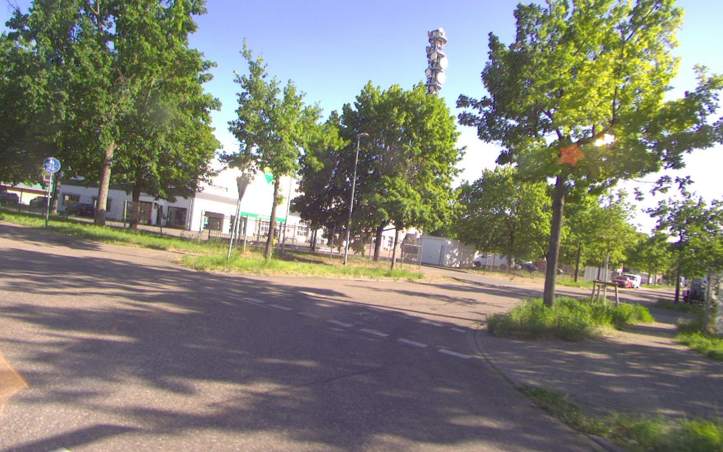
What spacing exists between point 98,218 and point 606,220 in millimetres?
21843

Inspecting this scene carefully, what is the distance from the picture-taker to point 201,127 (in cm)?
2304

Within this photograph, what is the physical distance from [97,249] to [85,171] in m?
14.1

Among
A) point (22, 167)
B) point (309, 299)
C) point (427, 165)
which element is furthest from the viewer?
point (22, 167)

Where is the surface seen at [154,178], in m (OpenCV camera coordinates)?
(-12.34, -2.72, 25.59)

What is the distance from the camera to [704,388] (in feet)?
20.0

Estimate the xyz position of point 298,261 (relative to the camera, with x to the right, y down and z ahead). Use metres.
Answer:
(-3.15, 1.73, 21.67)

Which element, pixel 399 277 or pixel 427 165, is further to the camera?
pixel 427 165

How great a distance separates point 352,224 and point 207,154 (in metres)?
11.2

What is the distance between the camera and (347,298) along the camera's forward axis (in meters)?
11.4

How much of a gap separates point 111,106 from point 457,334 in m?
17.3

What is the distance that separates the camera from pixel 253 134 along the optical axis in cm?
1570

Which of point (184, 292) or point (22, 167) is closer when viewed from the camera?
point (184, 292)

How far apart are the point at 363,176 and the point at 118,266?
1626 centimetres

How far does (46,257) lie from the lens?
38.7 ft

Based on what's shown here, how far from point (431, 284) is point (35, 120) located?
2066 centimetres

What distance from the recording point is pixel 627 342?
8959 millimetres

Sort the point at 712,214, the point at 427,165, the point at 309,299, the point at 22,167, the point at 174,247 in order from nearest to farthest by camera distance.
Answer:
the point at 309,299 < the point at 174,247 < the point at 427,165 < the point at 712,214 < the point at 22,167

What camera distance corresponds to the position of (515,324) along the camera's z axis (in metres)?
9.35

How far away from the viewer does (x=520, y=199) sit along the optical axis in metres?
38.8

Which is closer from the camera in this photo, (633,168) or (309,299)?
(633,168)

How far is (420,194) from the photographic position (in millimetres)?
25841

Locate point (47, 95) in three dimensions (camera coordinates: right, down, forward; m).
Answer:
(-12.43, -4.96, 16.97)
